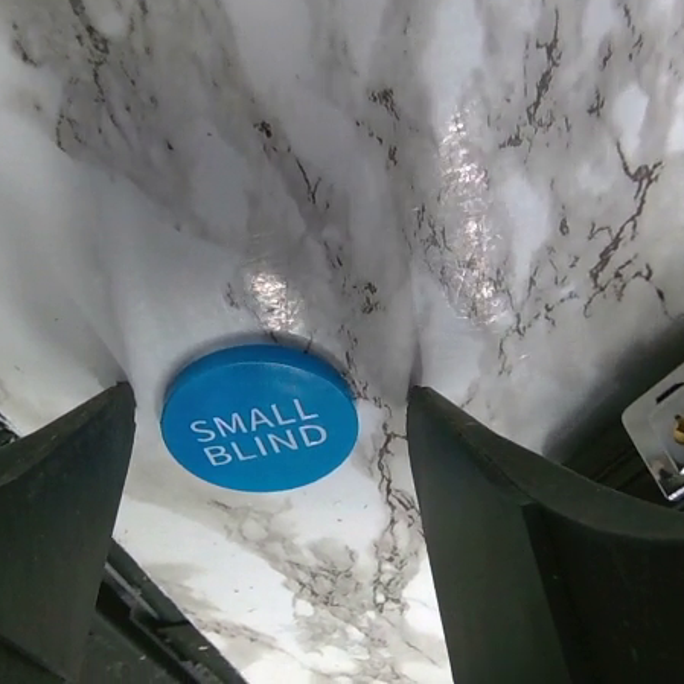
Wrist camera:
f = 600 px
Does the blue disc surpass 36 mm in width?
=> yes
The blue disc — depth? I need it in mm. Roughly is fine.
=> 145 mm
